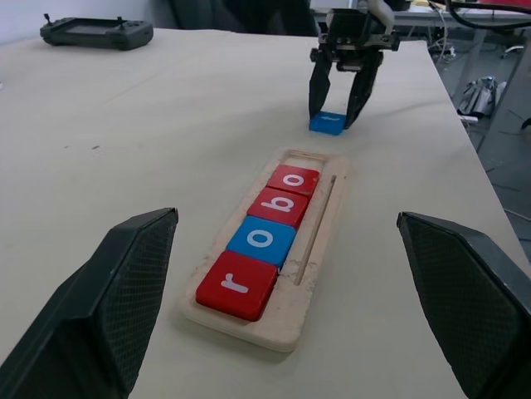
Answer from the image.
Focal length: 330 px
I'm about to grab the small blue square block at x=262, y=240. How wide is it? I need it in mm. 34 mm
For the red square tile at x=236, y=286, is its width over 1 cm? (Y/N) Y
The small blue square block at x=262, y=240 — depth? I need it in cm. 19.1 cm
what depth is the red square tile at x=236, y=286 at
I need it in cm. 16.6 cm
